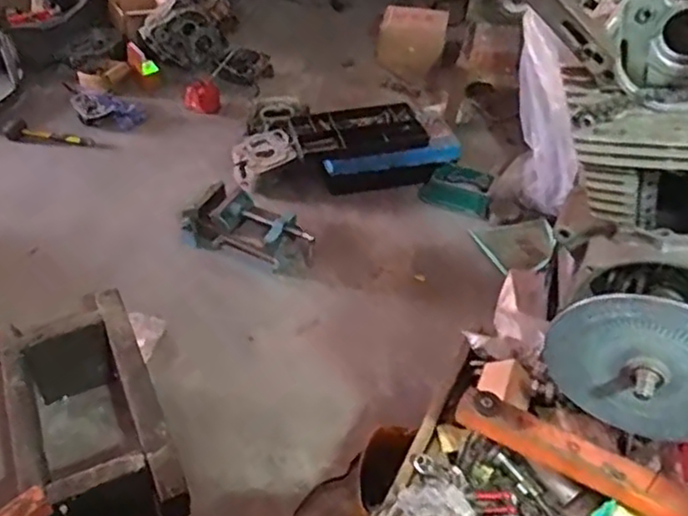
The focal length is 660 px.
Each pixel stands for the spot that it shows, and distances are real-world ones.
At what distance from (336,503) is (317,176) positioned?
98.8 centimetres

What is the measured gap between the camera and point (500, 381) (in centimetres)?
105.5

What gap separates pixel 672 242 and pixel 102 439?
1127 mm

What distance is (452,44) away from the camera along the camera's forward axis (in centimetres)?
267.7

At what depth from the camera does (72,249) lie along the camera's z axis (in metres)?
1.755

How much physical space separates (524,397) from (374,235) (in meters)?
0.912

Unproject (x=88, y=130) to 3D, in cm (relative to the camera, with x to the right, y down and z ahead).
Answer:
(-87.9, -44.0, 218.5)

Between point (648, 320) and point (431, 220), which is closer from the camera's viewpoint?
point (648, 320)

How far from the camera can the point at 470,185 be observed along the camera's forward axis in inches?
77.06

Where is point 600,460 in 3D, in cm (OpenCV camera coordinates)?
(30.6, 24.4, 87.1)

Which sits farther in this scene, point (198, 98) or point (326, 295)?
point (198, 98)

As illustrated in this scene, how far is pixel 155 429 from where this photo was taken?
1127 millimetres

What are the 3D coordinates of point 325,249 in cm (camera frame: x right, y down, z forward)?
(-5.4, -2.4, 178.3)

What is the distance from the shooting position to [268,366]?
1526 mm

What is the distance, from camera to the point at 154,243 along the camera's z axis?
1.737 m

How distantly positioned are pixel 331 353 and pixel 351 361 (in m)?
0.051

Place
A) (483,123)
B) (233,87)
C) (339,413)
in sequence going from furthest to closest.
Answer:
(233,87) → (483,123) → (339,413)

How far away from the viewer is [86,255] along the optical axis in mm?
1737

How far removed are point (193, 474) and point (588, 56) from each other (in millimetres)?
1092

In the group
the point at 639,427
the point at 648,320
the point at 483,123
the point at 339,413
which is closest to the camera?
the point at 648,320

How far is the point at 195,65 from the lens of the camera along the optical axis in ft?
8.562

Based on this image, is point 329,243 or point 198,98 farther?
point 198,98

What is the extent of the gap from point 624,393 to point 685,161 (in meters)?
0.203
